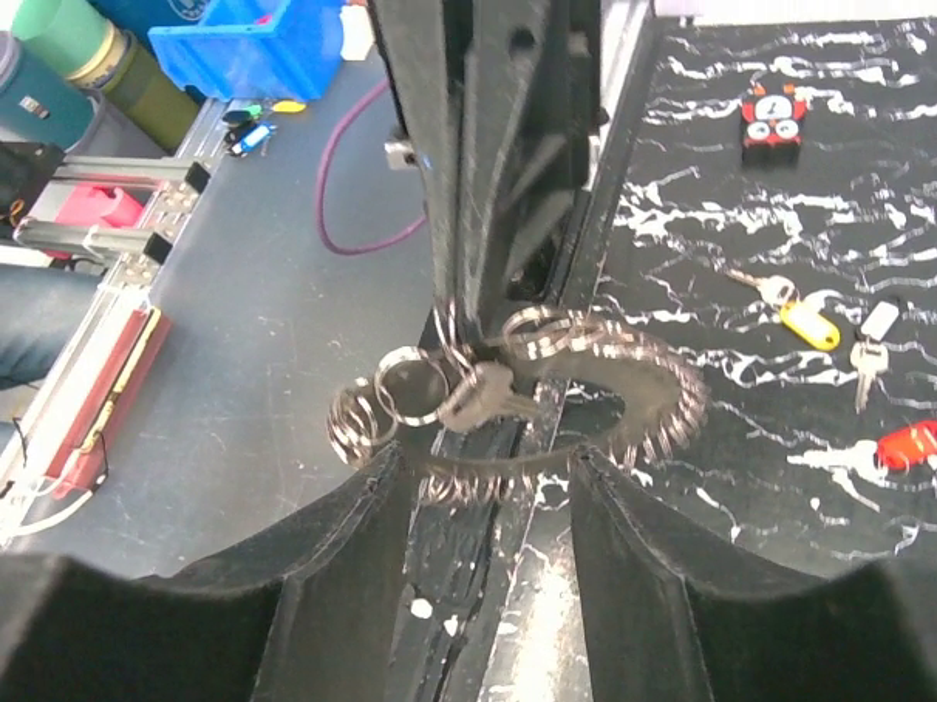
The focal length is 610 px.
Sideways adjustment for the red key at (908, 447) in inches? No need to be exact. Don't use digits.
Right: eleven inches.
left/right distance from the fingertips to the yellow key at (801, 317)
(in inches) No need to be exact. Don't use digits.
Right: nine inches.
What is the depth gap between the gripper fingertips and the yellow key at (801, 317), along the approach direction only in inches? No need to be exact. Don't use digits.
Ten inches.
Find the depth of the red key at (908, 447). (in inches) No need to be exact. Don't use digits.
Sixteen inches.
